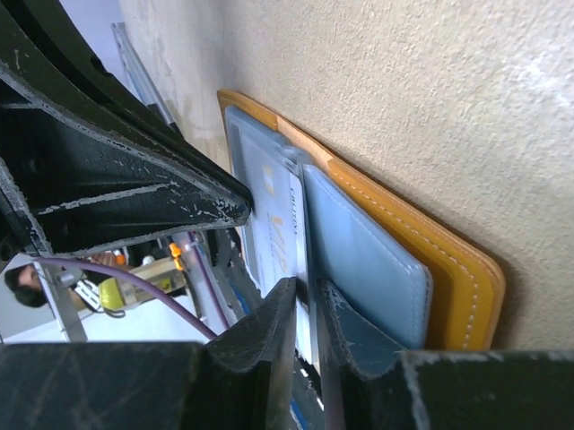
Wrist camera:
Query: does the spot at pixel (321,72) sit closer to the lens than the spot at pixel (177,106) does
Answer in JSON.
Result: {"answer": true}
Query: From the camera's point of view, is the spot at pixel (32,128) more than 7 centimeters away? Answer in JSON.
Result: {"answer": true}
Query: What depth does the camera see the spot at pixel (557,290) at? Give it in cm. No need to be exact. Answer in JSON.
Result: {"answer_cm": 6}
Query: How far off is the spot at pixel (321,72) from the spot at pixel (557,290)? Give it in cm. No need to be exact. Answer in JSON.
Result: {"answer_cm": 8}
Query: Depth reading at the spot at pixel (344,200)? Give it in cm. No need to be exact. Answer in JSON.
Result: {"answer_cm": 10}
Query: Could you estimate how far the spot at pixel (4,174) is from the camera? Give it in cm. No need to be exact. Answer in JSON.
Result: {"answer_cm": 14}
